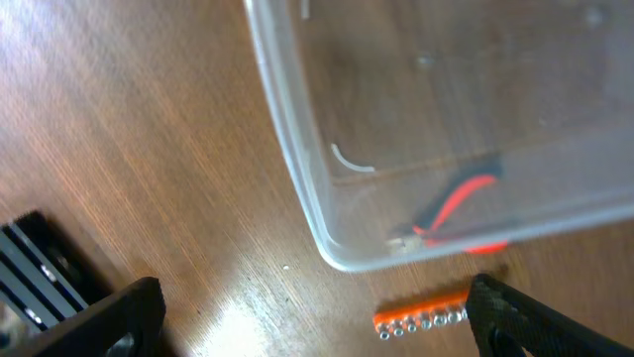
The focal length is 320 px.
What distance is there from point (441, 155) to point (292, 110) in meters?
0.122

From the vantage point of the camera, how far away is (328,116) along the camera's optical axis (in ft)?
0.799

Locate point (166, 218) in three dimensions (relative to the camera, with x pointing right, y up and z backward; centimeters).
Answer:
(-12.5, -3.2, -26.6)

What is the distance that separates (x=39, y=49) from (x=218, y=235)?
0.185 m

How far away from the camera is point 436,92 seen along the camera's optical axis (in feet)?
0.788

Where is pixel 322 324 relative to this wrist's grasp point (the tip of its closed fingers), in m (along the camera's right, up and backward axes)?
(0.005, -0.104, -0.209)

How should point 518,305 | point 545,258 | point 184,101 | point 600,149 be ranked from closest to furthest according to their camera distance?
point 518,305, point 184,101, point 600,149, point 545,258

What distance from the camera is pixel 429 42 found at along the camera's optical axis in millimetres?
229

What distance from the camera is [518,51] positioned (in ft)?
0.763

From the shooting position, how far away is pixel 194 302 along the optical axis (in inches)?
11.55

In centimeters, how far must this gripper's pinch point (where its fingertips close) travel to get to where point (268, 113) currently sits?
17.2

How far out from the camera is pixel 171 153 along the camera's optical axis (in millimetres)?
249

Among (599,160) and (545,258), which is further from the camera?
(545,258)

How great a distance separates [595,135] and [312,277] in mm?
260

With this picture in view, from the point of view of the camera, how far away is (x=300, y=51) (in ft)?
0.750

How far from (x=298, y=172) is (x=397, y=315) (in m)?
0.167

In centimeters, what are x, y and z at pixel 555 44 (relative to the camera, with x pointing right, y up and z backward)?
(17.3, 9.8, -23.2)

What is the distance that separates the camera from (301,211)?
0.877 feet

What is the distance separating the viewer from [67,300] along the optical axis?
270 millimetres

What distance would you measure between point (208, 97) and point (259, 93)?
0.123 feet

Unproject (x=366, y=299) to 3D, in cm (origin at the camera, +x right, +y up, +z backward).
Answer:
(4.5, -11.1, -29.7)

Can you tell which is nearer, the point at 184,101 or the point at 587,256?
the point at 184,101

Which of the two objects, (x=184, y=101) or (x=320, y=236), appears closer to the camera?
(x=184, y=101)

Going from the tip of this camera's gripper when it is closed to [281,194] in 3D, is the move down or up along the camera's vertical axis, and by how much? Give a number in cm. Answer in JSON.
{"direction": "up", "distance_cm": 2.1}

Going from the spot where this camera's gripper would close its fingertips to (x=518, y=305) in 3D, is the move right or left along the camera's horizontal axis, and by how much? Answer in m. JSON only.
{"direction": "right", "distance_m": 0.047}

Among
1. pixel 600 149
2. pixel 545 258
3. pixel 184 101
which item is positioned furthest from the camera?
pixel 545 258

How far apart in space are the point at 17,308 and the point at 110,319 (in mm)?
301
